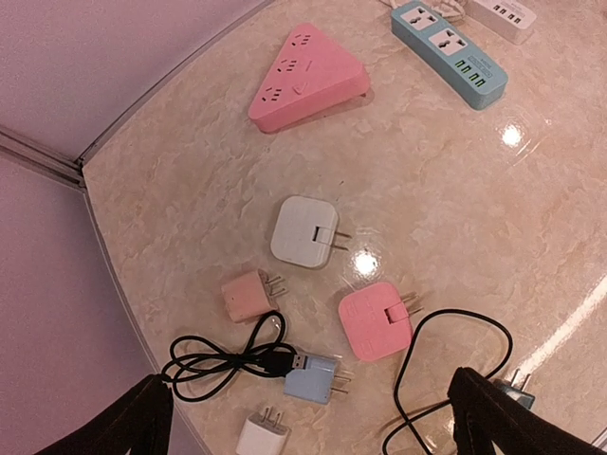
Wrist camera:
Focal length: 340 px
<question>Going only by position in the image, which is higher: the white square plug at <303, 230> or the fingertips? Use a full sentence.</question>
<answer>In the image, the white square plug at <303, 230> appears higher than the fingertips.</answer>
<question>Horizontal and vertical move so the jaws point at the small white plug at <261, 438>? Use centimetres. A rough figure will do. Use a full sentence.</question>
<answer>For a straight-on approach to the small white plug at <261, 438>, shift the end effector 4 centimetres to the left and 22 centimetres down.</answer>
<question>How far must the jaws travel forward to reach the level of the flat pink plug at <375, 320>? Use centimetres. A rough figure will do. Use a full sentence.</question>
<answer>The remaining forward travel before the fingers are even with the flat pink plug at <375, 320> is 16 centimetres.</answer>
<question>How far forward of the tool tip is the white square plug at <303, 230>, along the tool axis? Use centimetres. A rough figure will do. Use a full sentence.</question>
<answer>The white square plug at <303, 230> lies ahead of the gripper tips, along the gripper axis, by 23 centimetres.</answer>
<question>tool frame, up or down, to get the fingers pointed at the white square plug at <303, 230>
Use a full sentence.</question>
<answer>For pointing at the white square plug at <303, 230>, the required vertical shift in gripper coordinates is down.</answer>
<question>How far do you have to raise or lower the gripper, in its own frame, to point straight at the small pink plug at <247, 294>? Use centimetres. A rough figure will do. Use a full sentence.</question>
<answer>For the arm to point straight at the small pink plug at <247, 294>, its up/down shift in the gripper frame is 11 centimetres down.</answer>
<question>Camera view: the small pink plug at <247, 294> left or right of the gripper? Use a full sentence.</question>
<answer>From the hand's current position, the small pink plug at <247, 294> is to the left.</answer>
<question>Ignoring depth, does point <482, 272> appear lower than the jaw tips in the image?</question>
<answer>No.</answer>
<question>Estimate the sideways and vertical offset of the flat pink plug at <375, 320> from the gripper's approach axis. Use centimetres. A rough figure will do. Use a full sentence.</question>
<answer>To line the gripper up with the flat pink plug at <375, 320> in its own frame, it should move 6 centimetres to the right and 11 centimetres down.</answer>
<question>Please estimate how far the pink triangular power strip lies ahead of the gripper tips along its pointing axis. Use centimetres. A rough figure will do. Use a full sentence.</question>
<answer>Depth-wise, along the approach, the pink triangular power strip lies in front of the fingers by 31 centimetres.</answer>
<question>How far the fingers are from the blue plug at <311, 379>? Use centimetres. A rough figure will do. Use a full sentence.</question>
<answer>The distance from the fingertips to the blue plug at <311, 379> is 20 centimetres.</answer>
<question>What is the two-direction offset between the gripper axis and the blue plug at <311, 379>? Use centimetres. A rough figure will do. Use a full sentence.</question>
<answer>To center the blue plug at <311, 379> on the tool axis, the gripper moves 1 centimetre to the right and 16 centimetres down.</answer>
